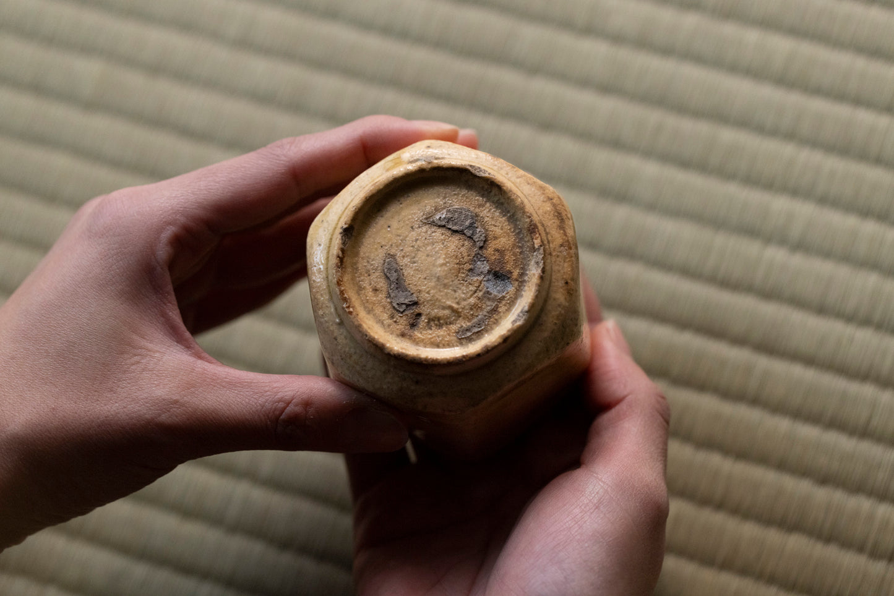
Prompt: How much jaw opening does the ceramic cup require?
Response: 73 millimeters

